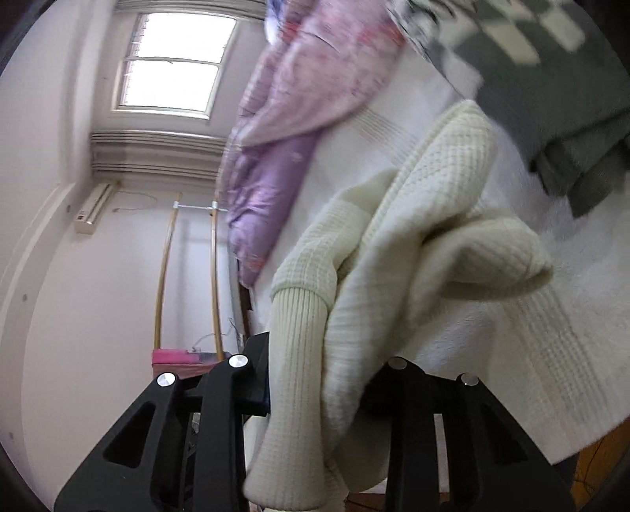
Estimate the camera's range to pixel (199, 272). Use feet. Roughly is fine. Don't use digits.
Eight feet

